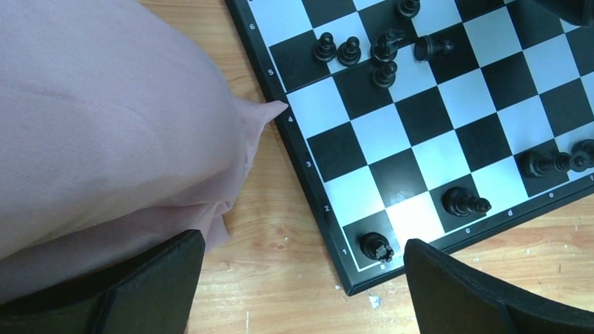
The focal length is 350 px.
the board at 528,91 horizontal offset from tool tip:
15cm to the right.
L/R of the black pawn at 349,50 w.r.t. gripper:
Right.
forward TCP travel left to the board at 528,91:
13cm.
the black pawn at 349,50 along-axis offset from the jaw tips:
13cm.
